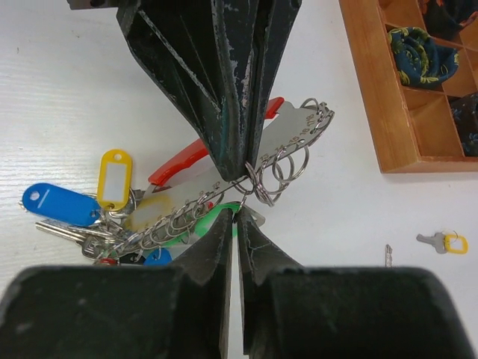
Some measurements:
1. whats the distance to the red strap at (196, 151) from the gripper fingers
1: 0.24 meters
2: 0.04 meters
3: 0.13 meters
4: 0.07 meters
4
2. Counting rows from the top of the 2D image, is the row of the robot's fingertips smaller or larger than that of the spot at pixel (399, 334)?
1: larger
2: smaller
2
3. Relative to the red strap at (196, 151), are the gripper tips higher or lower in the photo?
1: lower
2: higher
1
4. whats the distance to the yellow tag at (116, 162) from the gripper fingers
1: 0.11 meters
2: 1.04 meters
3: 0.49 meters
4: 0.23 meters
1
